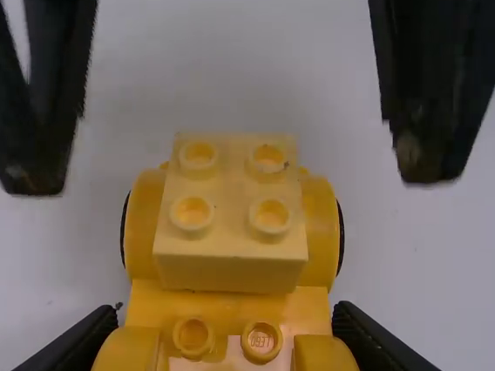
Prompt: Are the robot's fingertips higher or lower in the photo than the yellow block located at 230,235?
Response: Lower.

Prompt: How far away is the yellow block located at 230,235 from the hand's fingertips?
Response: 34 mm.

